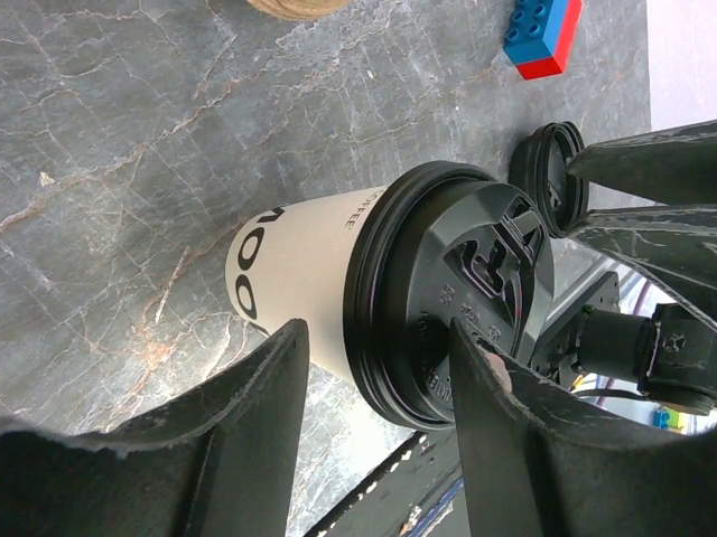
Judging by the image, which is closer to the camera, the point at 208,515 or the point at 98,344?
the point at 208,515

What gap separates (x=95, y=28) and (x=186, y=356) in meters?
0.132

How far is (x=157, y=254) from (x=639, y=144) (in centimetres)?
18.1

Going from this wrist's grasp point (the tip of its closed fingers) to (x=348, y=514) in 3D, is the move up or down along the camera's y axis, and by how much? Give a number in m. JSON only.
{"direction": "down", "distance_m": 0.128}

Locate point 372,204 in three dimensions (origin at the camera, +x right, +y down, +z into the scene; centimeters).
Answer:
(0.5, -2.1, 15.6)

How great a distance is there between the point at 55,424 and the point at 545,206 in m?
0.331

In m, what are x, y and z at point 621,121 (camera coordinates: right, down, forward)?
(0.289, -0.162, 0.516)

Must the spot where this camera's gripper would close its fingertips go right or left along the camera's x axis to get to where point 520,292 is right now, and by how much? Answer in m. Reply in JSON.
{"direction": "right", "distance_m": 0.052}

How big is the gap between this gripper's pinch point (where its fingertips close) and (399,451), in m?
0.198

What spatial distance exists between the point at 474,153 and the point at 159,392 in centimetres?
25.1

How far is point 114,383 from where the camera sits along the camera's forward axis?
19.6cm

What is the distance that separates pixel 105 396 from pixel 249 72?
15.1cm

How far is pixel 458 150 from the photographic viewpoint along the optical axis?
32.9cm

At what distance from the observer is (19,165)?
6.67 inches

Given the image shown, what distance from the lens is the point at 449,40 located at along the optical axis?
1.025 feet

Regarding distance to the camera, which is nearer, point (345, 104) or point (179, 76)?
point (179, 76)

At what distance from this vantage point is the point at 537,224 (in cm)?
16.7

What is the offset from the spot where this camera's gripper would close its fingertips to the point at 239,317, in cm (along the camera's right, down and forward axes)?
(-6.1, 0.4, 8.1)

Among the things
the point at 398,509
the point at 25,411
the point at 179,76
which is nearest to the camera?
the point at 25,411

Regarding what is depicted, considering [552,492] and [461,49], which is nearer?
[552,492]

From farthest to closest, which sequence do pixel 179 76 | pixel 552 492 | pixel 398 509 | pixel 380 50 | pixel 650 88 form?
pixel 650 88
pixel 398 509
pixel 380 50
pixel 179 76
pixel 552 492

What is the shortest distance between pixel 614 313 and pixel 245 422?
0.451 m

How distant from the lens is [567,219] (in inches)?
15.69

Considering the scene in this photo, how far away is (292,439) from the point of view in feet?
0.388

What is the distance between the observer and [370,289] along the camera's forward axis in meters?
0.138

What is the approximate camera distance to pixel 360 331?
0.455 ft

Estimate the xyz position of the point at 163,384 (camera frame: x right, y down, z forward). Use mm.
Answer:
(-82, 49, 209)
